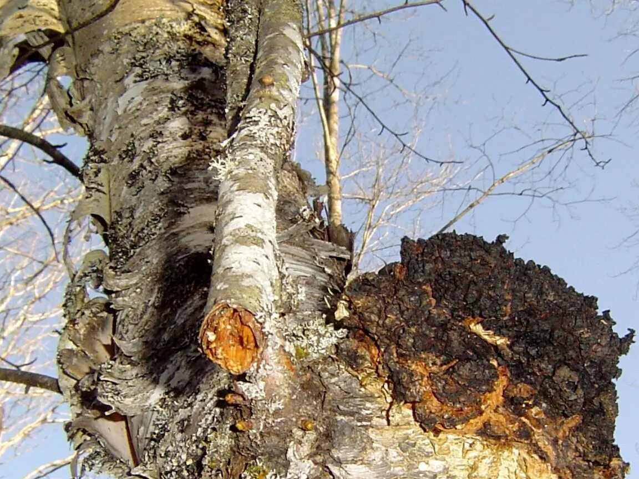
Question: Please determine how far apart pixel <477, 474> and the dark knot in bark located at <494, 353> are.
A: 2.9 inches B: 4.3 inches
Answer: B

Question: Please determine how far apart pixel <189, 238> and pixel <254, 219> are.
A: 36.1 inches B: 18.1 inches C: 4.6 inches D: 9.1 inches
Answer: D

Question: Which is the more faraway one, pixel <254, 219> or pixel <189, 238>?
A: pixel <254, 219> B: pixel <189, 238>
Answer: B

